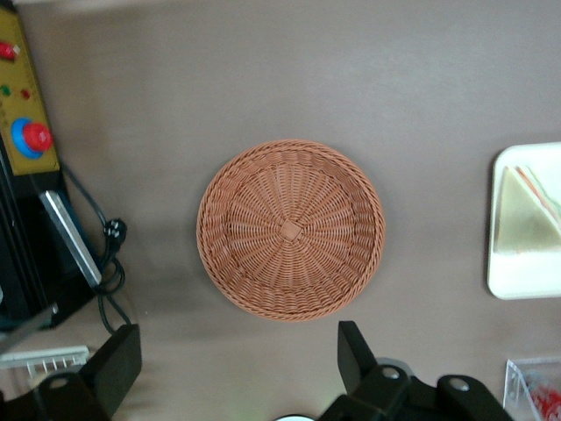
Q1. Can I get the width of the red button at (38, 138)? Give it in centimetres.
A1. 4.0

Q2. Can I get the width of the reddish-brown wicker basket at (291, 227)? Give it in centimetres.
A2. 29.2

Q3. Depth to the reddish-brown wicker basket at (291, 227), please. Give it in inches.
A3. 22.4

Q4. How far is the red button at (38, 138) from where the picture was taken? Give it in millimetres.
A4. 496

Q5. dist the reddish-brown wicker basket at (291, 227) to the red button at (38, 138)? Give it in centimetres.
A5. 40.4

